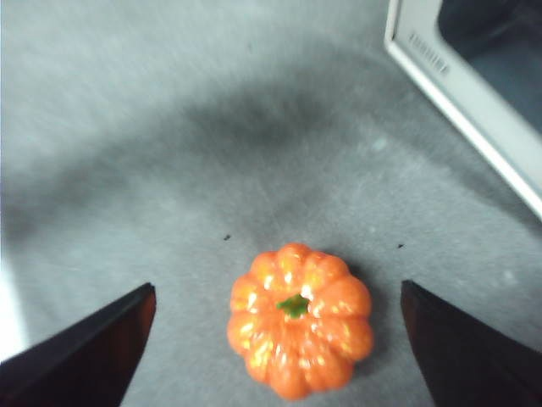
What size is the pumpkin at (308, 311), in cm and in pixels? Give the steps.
Physical span: about 7.7 cm
Edge pixels: (252, 376), (346, 267)
Span in pixels = sqrt((346 - 252)^2 + (376 - 267)^2) = 144 px
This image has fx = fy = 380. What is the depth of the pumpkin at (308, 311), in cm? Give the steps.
Distance = focal length * physical span / span in pixels = 380 * 7.7 / 144 = 20.3 cm
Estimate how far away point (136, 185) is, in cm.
30.4
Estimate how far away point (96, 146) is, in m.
0.32
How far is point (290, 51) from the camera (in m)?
0.34
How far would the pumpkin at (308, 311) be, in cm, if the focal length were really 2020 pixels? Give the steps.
Distance = focal length * physical span / span in pixels = 2020 * 7.7 / 144 = 108.0 cm
